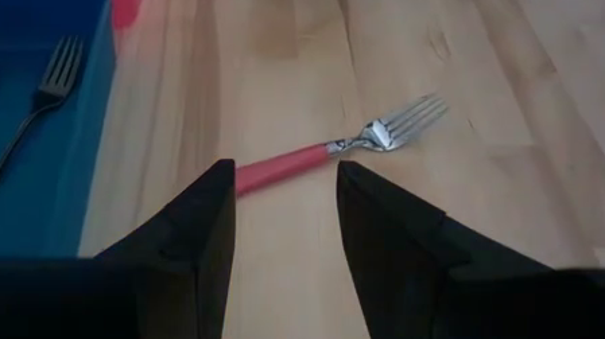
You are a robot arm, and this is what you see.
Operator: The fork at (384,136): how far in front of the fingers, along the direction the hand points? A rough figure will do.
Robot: 205 millimetres.
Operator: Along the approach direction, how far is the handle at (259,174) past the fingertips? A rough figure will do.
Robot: 170 millimetres.
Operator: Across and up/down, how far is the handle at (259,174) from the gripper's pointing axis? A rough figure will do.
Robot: Left by 10 millimetres / down by 89 millimetres.
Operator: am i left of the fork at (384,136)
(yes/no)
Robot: Yes.
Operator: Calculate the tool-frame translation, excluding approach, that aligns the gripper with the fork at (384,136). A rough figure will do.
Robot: Right by 84 millimetres / down by 76 millimetres.
